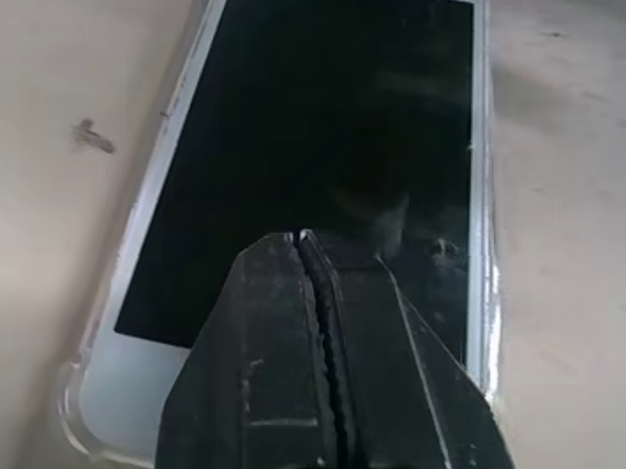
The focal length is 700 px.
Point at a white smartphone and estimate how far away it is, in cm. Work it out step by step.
Position in the image: (332, 99)
Opposite edges: (140, 193), (489, 193)
Size in pixels = 489 - 140 = 349 px
Real size ≈ 6.2 cm
Distance = focal length * real size / size in pixels = 700 * 6.2 / 349 = 12.4 cm
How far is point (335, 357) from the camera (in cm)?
6.6
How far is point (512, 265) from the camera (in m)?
0.120
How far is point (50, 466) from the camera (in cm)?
9.0
